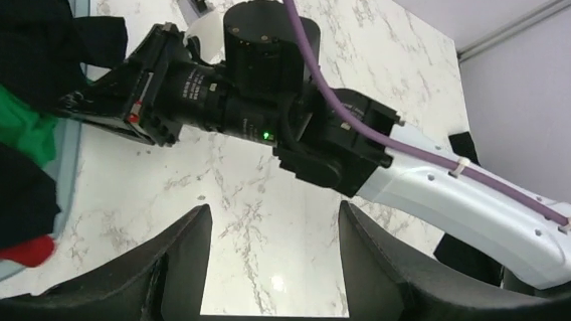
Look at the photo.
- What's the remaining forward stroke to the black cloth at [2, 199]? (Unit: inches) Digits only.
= 3.2
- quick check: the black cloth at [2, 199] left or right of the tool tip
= left
